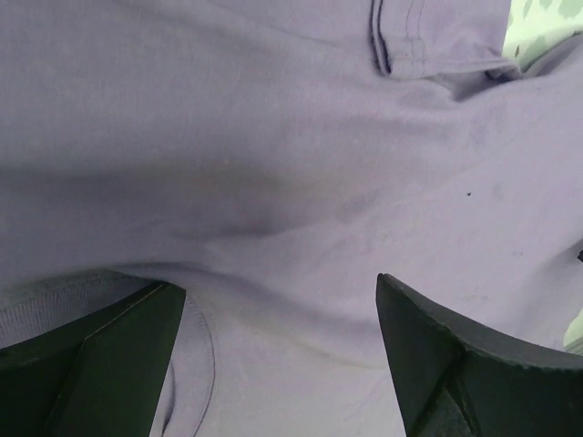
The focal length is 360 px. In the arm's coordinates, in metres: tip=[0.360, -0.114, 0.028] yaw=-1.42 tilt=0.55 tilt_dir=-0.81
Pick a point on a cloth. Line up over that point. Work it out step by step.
Cloth: pixel (258, 155)
Where the gripper would land: (259, 255)
Error right in the picture ≈ 0.000 m
Error up in the picture ≈ 0.049 m
Picture right, in the arm's axes = (cos(yaw), sin(yaw)) = (cos(-1.42), sin(-1.42)) = (0.150, -0.989)
Picture up, in the arm's axes = (-sin(yaw), cos(yaw)) = (0.989, 0.150)
Move = error right * picture right + error up * picture up = 0.000 * (0.150, -0.989) + 0.049 * (0.989, 0.150) = (0.048, 0.007) m
Target = tip + move = (0.360, -0.114) + (0.048, 0.007) = (0.408, -0.107) m
Length of the move = sqrt(0.048^2 + 0.007^2) = 0.049 m
Lined up before moving (within 0.02 m)? 0.049 >= 0.02, so no
